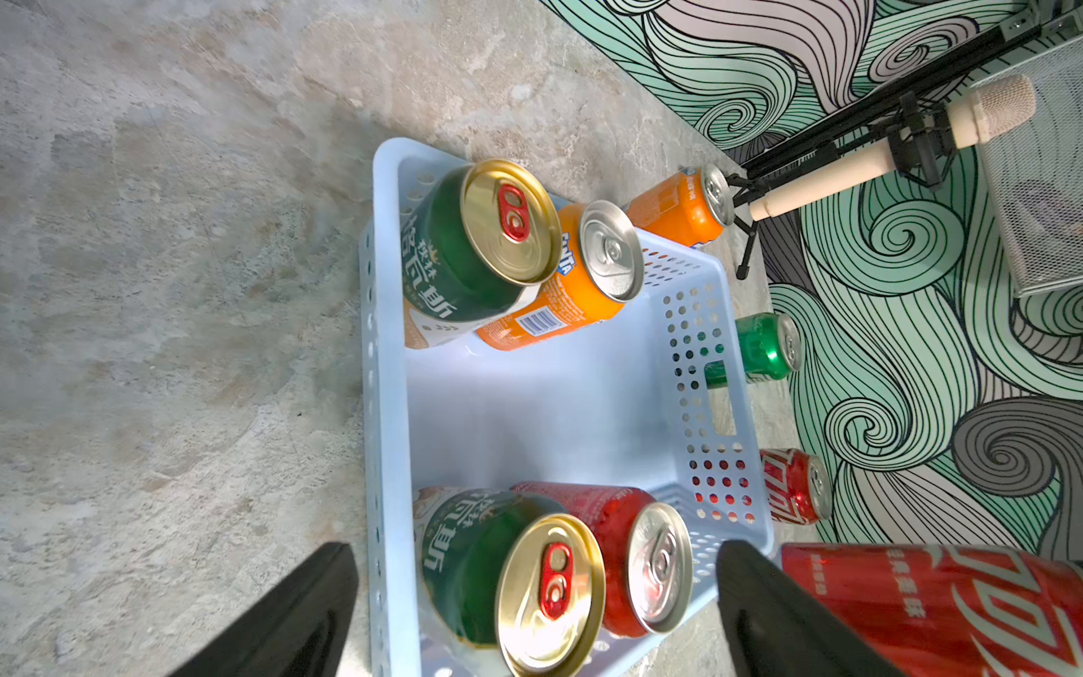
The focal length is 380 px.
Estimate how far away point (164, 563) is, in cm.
16.0
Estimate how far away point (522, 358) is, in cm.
29.9
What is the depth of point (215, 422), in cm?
17.9
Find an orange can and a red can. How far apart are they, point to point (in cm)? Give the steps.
Orange can: at (686, 210), depth ≈ 32.3 cm
Red can: at (641, 532), depth ≈ 18.4 cm
Difference across the image ≈ 20.8 cm
Depth difference = 32.3 - 18.4 = 13.9 cm
Total distance = √(difference across the image² + depth difference²) = √(20.8² + 13.9²) = 25.0 cm
